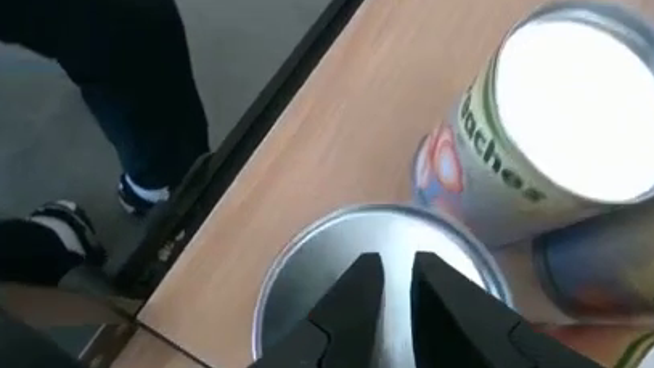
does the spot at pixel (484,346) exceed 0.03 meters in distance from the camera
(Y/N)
Y.
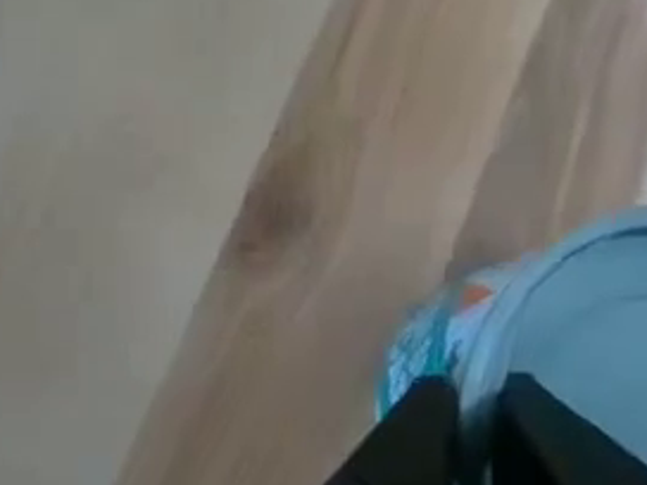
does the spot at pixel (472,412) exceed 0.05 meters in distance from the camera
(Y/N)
Y.
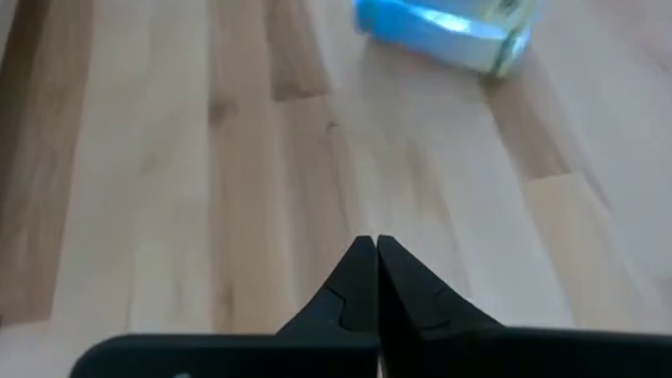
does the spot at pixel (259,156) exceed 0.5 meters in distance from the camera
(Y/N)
N.
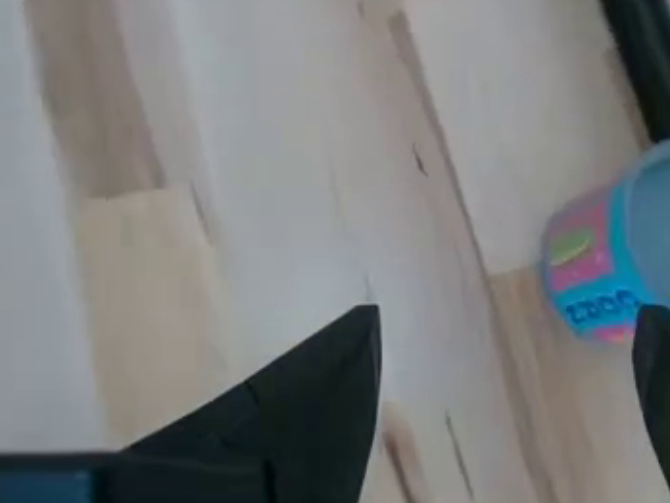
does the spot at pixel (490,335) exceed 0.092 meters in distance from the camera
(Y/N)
Y.
